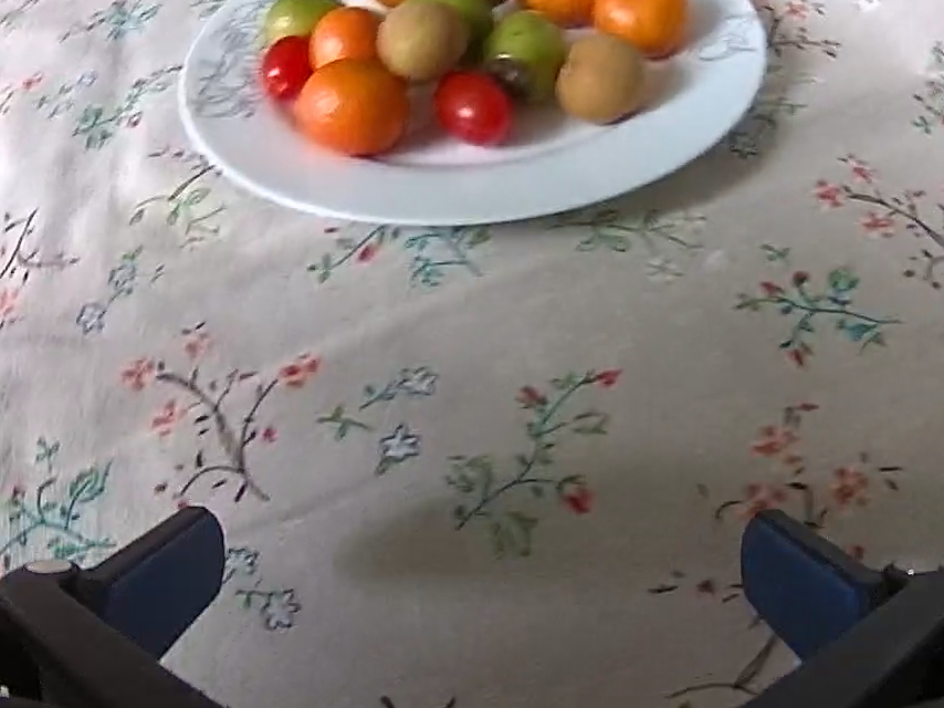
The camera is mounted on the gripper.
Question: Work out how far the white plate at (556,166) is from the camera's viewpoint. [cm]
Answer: ~23 cm.

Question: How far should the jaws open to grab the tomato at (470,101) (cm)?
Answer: ~2 cm.

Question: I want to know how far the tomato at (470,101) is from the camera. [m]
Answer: ~0.24 m.

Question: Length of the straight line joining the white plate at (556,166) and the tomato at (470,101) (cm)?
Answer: ~3 cm.

